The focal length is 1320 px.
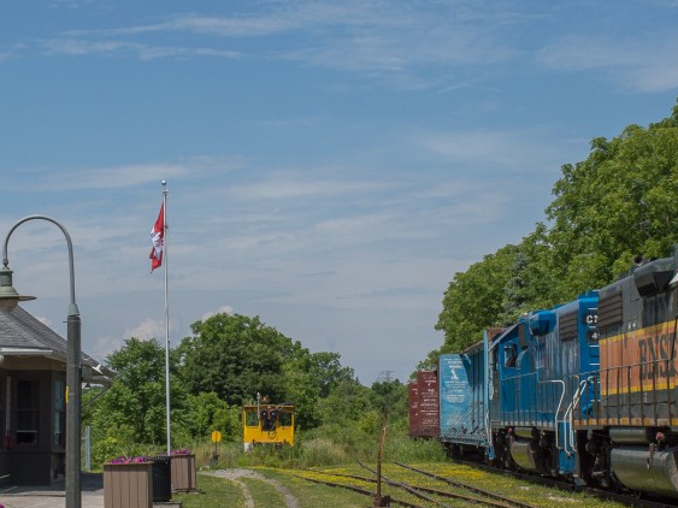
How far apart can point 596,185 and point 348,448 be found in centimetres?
1570

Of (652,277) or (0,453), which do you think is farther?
(0,453)

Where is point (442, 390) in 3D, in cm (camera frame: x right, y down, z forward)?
(366, 486, 4707)

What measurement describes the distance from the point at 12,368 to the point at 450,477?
38.5ft

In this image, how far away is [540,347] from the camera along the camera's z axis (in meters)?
31.1

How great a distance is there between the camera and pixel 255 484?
36.4 meters

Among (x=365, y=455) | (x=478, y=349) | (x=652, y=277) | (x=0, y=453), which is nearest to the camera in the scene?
(x=652, y=277)

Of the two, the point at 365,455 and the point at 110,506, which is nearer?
the point at 110,506

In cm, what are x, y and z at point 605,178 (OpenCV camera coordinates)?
(1131, -316, 5758)

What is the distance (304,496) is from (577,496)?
739cm

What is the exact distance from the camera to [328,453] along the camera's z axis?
172 feet

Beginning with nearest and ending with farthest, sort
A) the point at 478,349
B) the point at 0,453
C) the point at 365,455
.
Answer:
the point at 0,453 < the point at 478,349 < the point at 365,455

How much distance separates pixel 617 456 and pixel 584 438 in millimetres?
3211

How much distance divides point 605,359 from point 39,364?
560 inches

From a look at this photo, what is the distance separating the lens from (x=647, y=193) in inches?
2112

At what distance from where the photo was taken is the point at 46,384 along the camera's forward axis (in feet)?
109

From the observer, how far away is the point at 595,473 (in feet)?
85.9

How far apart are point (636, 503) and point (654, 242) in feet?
105

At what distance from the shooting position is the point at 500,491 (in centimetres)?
2808

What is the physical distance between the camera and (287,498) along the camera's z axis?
30.1 metres

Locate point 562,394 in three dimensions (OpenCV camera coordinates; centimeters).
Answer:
(466, 293, 2778)

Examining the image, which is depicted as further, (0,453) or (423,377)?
(423,377)

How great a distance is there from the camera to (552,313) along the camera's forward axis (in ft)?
99.3
